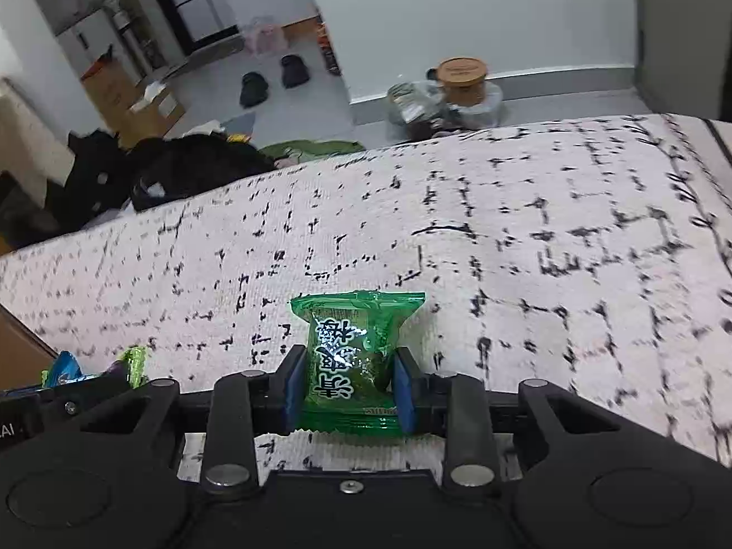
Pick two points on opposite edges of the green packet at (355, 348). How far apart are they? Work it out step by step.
Actual size ≈ 4.8 cm
Endpoints: (352, 432), (358, 291)
Apparent size = √((358 − 352)² + (432 − 291)²) = 141 px
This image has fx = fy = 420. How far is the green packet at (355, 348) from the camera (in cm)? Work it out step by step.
Distance = focal length × actual size / apparent size = 420 × 4.8 / 141 = 14.3 cm
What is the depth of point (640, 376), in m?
0.132
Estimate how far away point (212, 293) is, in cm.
25.1
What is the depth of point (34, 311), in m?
0.330
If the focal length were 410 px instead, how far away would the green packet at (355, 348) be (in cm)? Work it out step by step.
Distance = focal length × actual size / apparent size = 410 × 4.8 / 141 = 14.0 cm
